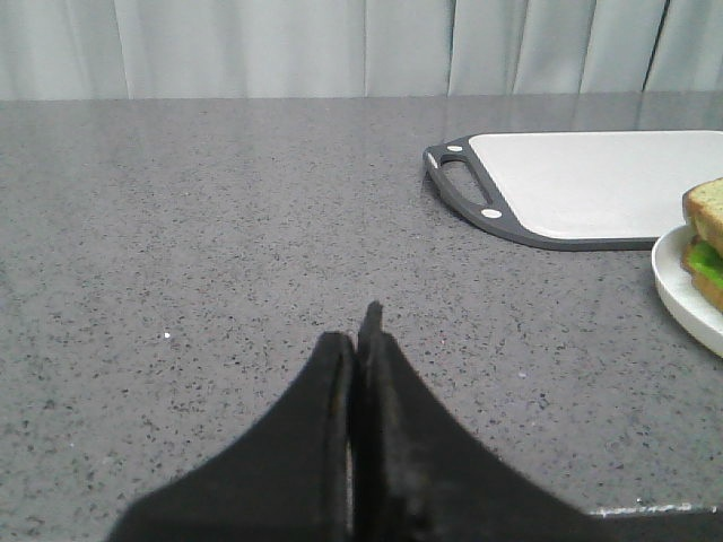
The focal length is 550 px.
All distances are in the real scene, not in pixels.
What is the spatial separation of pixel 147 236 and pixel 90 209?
7.6cm

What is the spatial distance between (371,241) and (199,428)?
194mm

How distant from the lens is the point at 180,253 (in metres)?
0.39

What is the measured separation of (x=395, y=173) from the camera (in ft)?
1.72

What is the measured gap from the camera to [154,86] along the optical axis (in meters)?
0.73

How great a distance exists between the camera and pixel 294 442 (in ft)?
0.24

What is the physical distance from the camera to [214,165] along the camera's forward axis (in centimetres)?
53.8

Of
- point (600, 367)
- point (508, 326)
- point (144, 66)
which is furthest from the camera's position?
point (144, 66)

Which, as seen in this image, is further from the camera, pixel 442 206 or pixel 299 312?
pixel 442 206

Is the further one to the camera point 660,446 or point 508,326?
point 508,326

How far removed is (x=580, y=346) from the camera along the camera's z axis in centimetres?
30.5

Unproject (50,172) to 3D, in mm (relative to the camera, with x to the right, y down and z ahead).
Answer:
(-292, -69, 522)

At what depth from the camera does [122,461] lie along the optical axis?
9.37 inches

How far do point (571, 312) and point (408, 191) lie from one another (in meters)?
0.20

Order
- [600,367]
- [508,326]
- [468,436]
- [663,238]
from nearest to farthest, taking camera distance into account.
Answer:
[468,436]
[600,367]
[508,326]
[663,238]

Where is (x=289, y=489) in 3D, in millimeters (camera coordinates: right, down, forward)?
(-8, 27, 62)

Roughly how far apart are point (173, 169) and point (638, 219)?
407mm

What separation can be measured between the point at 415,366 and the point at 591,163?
338mm

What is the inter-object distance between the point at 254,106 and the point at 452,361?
1.728ft

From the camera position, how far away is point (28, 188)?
1.602 ft

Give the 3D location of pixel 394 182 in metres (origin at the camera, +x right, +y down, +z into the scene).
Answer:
(0.029, -0.058, 0.504)

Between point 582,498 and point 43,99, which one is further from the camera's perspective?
point 43,99

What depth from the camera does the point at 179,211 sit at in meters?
0.45
